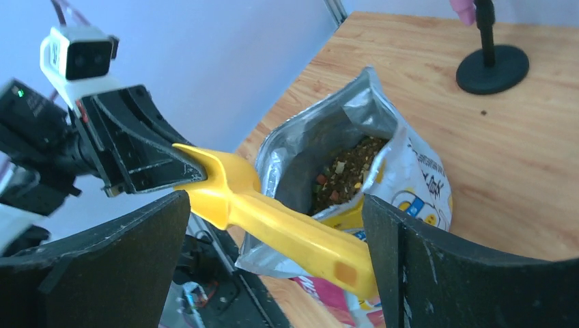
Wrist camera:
**How far left or right should I steer the arm to line up with the bag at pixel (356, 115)?
(A) 8.5 cm to the right
(B) 8.5 cm to the left**
A

**How far past the fingertips, in the pointing direction, is the bag?
(A) 9.6 cm
(B) 17.2 cm**
B

**For alignment with the yellow scoop, what lateral step should the arm take?
(A) 2.7 cm to the left
(B) 2.7 cm to the right**
B

